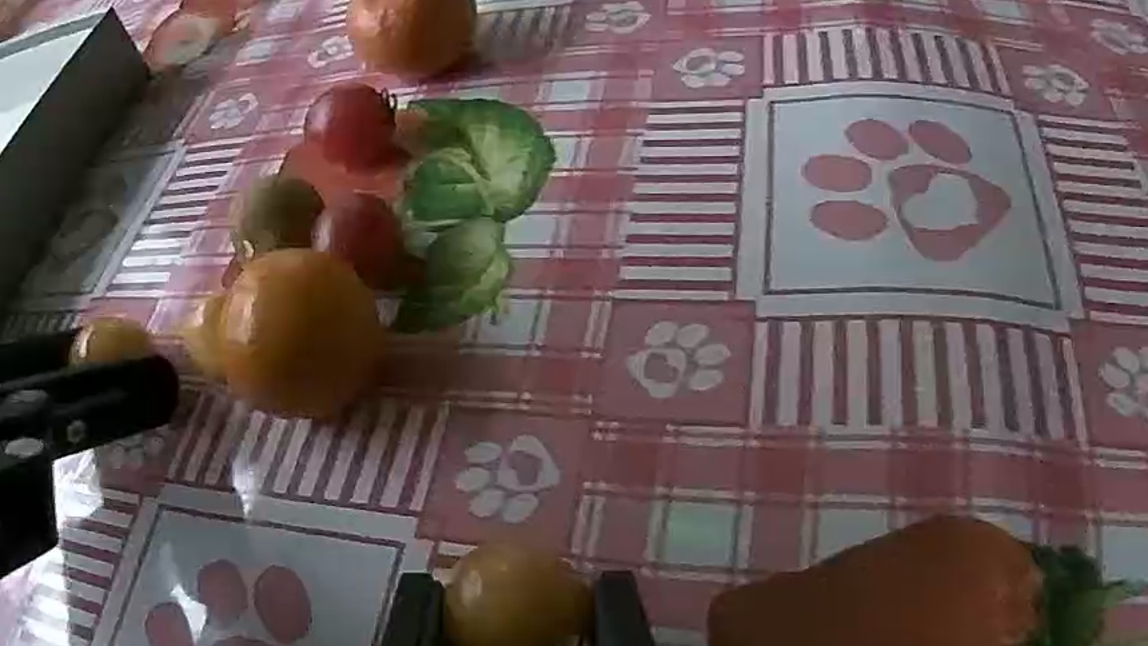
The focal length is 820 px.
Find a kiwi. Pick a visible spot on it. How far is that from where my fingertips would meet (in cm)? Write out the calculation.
Where the fingertips would meet: at (517, 621), depth ≈ 12.9 cm
Kiwi: at (282, 207), depth ≈ 18.5 cm
Forward = object depth − fingertip depth = 18.5 − 12.9 = 5.6 cm
Right of the fingertips ≈ -5.5 cm
Down from the fingertips ≈ -8.1 cm
Straight-line distance = √(forward² + right² + down²) = √(5.6² + (-5.5)² + (-8.1)²) = 11.3 cm
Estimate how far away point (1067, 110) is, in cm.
16.5
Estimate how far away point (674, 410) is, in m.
0.154
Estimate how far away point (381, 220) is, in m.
0.182
